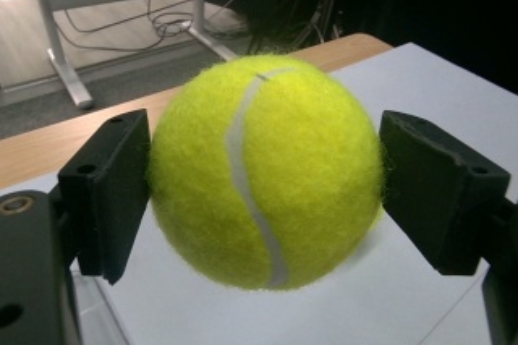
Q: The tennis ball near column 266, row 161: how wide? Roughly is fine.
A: 7 centimetres wide.
